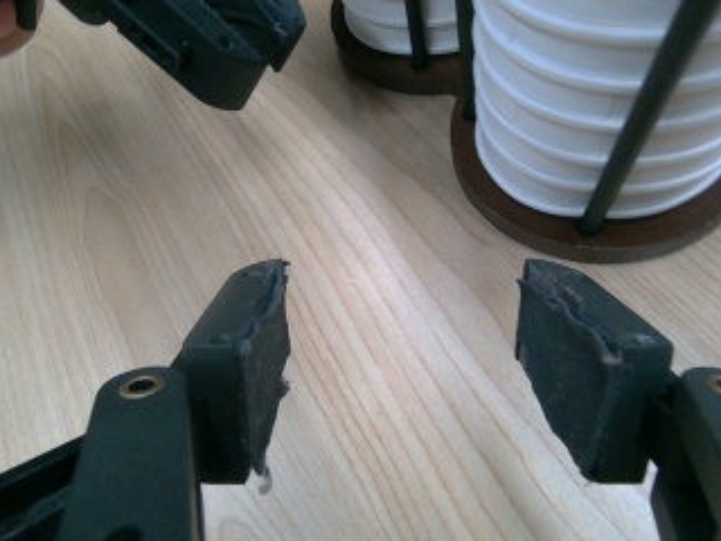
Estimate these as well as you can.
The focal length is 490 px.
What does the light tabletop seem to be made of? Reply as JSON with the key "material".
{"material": "wood or wood-look laminate"}
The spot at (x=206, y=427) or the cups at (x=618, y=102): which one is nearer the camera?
The spot at (x=206, y=427) is closer.
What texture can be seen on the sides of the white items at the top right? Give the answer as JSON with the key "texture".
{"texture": "horizontal ridges"}
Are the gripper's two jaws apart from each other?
Yes, the two jaws are open with a gap between them.
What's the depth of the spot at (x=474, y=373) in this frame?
Roughly 6.5 in.
